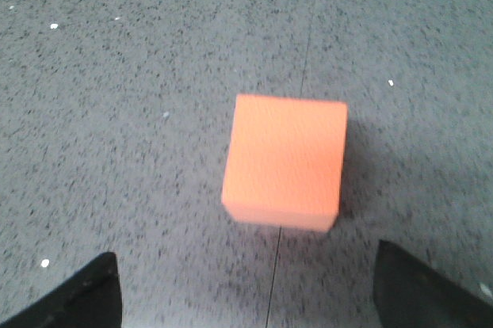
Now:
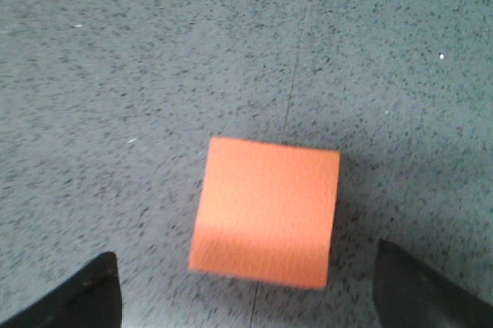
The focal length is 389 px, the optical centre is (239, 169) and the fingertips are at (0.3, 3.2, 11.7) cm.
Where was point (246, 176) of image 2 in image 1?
[267, 125]
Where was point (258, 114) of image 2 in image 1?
[276, 87]
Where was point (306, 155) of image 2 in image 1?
[318, 107]
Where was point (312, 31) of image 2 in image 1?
[322, 14]
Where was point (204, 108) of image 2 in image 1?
[228, 84]
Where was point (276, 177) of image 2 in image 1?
[292, 129]
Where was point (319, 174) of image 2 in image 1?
[329, 124]
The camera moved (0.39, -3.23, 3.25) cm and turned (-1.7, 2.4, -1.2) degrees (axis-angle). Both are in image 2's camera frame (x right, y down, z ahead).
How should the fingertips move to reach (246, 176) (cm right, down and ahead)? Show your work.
Match in image 1: (267, 125)
Lens distortion: small
Without the rotation = (267, 125) rotated by (1.7, -2.4, 1.2) degrees = (252, 114)
Parallax in y = 114 - 176 = -62 px
Pixels from centre = 114 - 169 = -55 px
Depth = (focal length · move down - pixels from centre · move ahead) / parallax = (389 · (-3.23) - (-55) · 3.25) / (-62) = (-1256.47 - (-178.75)) / (-62) = -1077.72 / (-62) = 17.4 cm
Right of the camera = (x - centre x) · depth / focal length = (246 - 239) · 17.4 / 389 = 0.3 cm
Down from the camera = (y - centre y) · depth / focal length = (176 - 169) · 17.4 / 389 = 0.3 cm
From the fingertips = (right, down, depth) - fingertips = (0.3, 0.3, 17.4) - (0.3, 3.2, 11.7) = (0.0, -2.9, 5.7) cm
Between the fingers? no
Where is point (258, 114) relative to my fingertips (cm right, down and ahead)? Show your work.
Match in image 1: (276, 87)
Lens distortion: small
Without the rotation = (276, 87) rotated by (1.7, -2.4, 1.2) degrees = (262, 76)
Parallax in y = 76 - 114 = -38 px
Pixels from centre = 76 - 169 = -93 px
Depth = (focal length · move down - pixels from centre · move ahead) / parallax = (389 · (-3.23) - (-93) · 3.25) / (-38) = (-1256.47 - (-302.25)) / (-38) = -954.22 / (-38) = 25.1 cm
Right of the camera = (x - centre x) · depth / focal length = (258 - 239) · 25.1 / 389 = 1.2 cm
Down from the camera = (y - centre y) · depth / focal length = (114 - 169) · 25.1 / 389 = -3.5 cm
From the fingertips = (right, down, depth) - fingertips = (1.2, -3.5, 25.1) - (0.3, 3.2, 11.7) = (0.9, -6.7, 13.4) cm
Between the fingers? no
